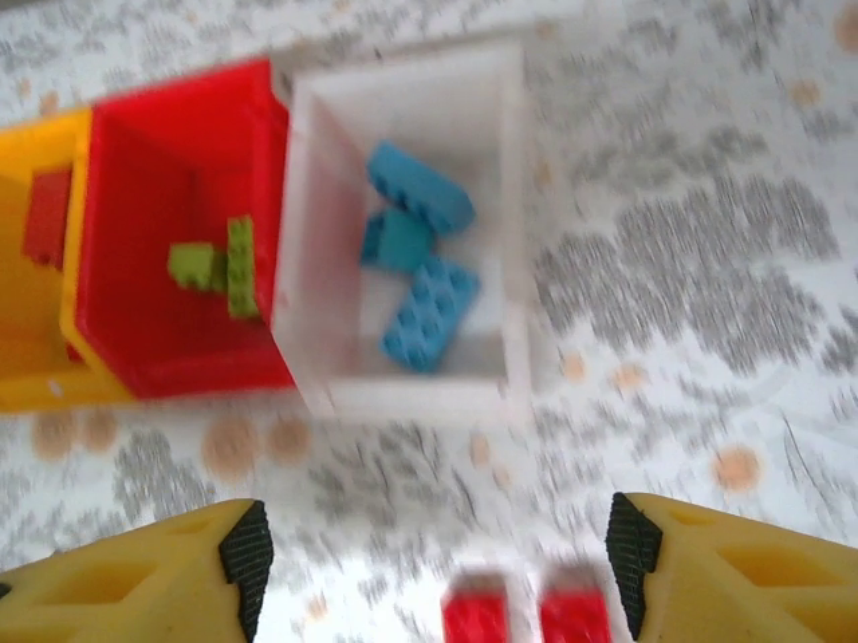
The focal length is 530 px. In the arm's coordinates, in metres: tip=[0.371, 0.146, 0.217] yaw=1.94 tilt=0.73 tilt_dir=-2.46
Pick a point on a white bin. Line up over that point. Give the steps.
White bin: at (402, 395)
Going straight down, the gripper lands at: (536, 473)
Gap right in the image ~ -0.061 m
Gap up in the image ~ 0.040 m
Image right, in the arm's axes = (cos(yaw), sin(yaw)) = (cos(1.94), sin(1.94)) = (-0.361, 0.933)
Image up, in the arm's axes = (-sin(yaw), cos(yaw)) = (-0.933, -0.361)
Move = gap right * image right + gap up * image up = -0.061 * (-0.361, 0.933) + 0.040 * (-0.933, -0.361) = (-0.015, -0.071) m
New position = tip + move = (0.371, 0.146) + (-0.015, -0.071) = (0.356, 0.075) m
Distance to move = sqrt((-0.015)**2 + (-0.071)**2) = 0.073 m
Lined up before moving (within 0.02 m)? 0.073 >= 0.02, so no
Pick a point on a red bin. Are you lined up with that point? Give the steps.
Red bin: at (181, 362)
Going straight down, the gripper lands at: (536, 473)
Gap right in the image ~ -0.194 m
Gap up in the image ~ 0.064 m
Image right, in the arm's axes = (cos(yaw), sin(yaw)) = (cos(1.94), sin(1.94)) = (-0.361, 0.933)
Image up, in the arm's axes = (-sin(yaw), cos(yaw)) = (-0.933, -0.361)
Move = gap right * image right + gap up * image up = -0.194 * (-0.361, 0.933) + 0.064 * (-0.933, -0.361) = (0.010, -0.204) m
New position = tip + move = (0.371, 0.146) + (0.010, -0.204) = (0.381, -0.058) m
Distance to move = sqrt(0.010**2 + (-0.204)**2) = 0.204 m
Lined up (within 0.02 m)? 0.204 >= 0.02, so no
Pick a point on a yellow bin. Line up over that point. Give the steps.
Yellow bin: at (39, 389)
Going straight down, the gripper lands at: (536, 473)
Gap right in the image ~ -0.307 m
Gap up in the image ~ 0.055 m
Image right, in the arm's axes = (cos(yaw), sin(yaw)) = (cos(1.94), sin(1.94)) = (-0.361, 0.933)
Image up, in the arm's axes = (-sin(yaw), cos(yaw)) = (-0.933, -0.361)
Move = gap right * image right + gap up * image up = -0.307 * (-0.361, 0.933) + 0.055 * (-0.933, -0.361) = (0.060, -0.306) m
New position = tip + move = (0.371, 0.146) + (0.060, -0.306) = (0.431, -0.160) m
Distance to move = sqrt(0.060**2 + (-0.306)**2) = 0.312 m
Lined up before moving (within 0.02 m)? 0.312 >= 0.02, so no
